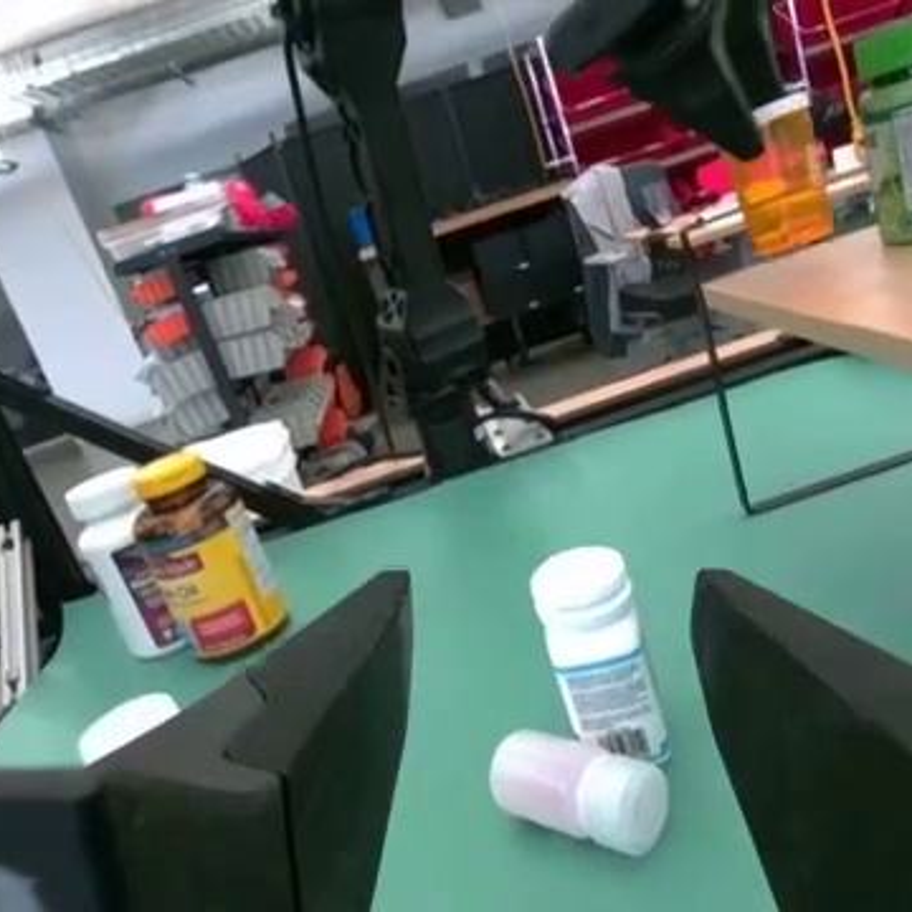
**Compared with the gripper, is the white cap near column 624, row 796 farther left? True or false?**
false

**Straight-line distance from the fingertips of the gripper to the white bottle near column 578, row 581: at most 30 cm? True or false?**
true

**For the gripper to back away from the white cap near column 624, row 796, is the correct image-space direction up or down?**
up

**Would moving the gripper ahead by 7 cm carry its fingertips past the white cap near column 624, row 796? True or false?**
false

